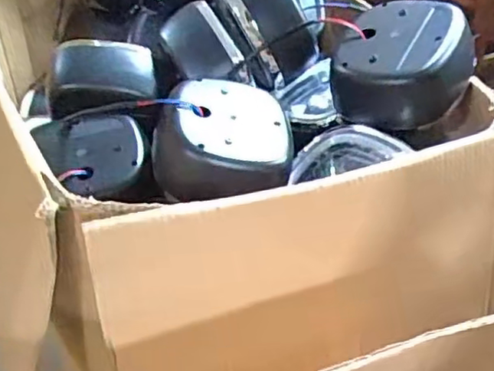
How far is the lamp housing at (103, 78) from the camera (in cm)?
71.2
